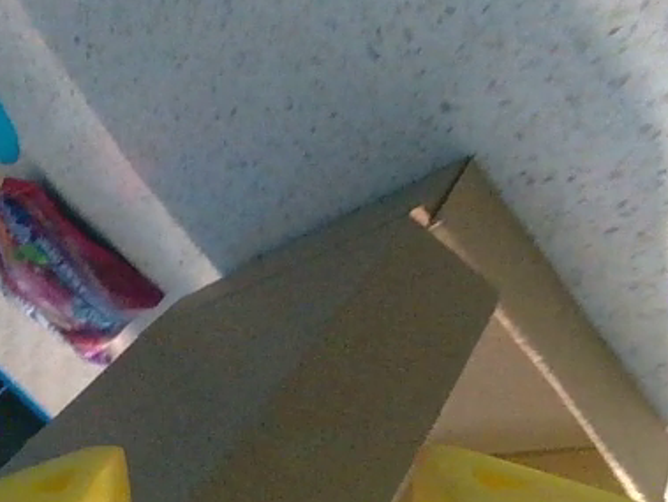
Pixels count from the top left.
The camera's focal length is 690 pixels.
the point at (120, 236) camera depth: 0.426 m
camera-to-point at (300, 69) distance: 0.265 m
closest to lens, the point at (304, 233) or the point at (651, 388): The point at (651, 388)
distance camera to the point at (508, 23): 0.212 m
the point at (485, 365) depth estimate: 0.321 m
